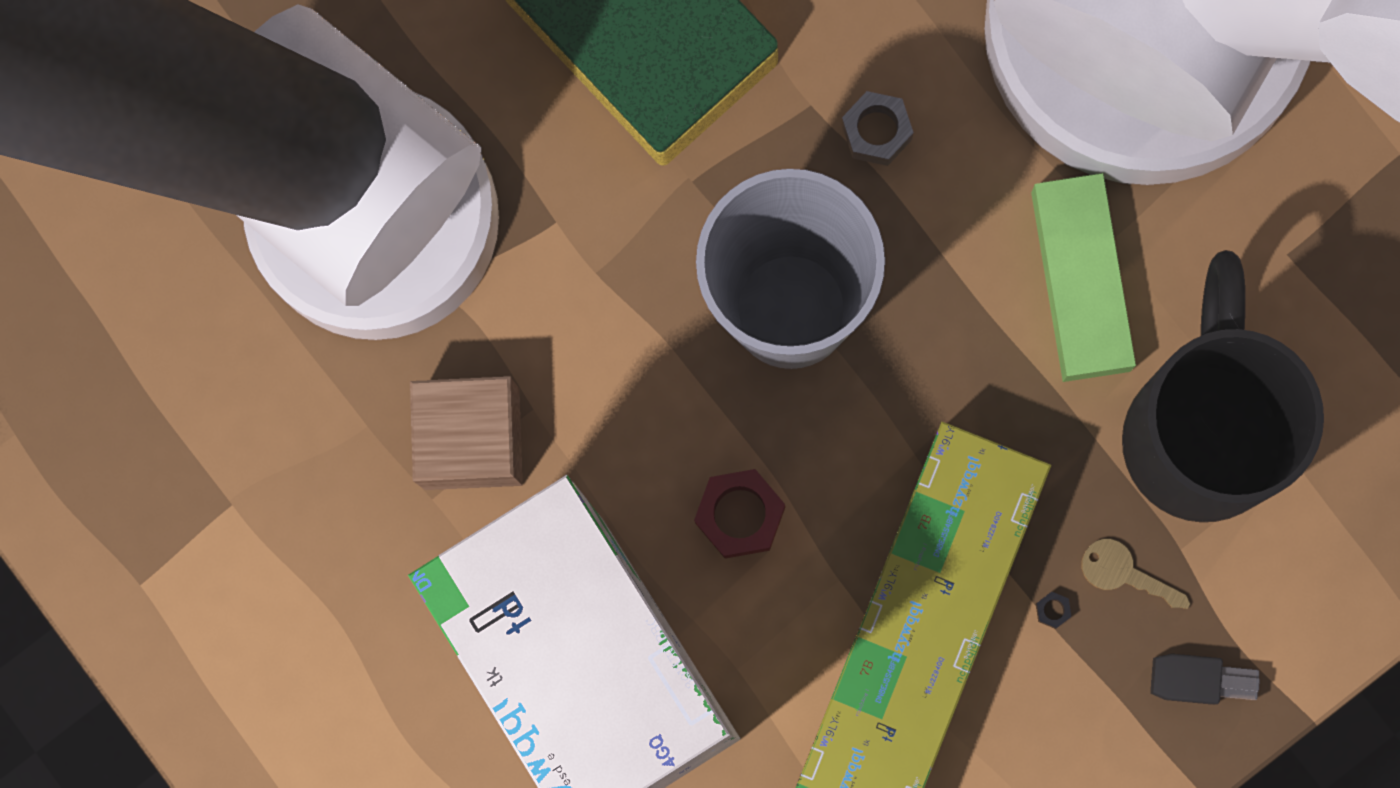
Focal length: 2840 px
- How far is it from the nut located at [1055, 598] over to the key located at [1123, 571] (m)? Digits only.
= 0.030
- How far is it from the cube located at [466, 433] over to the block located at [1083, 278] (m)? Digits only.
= 0.255
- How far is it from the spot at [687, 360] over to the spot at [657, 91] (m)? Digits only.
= 0.110
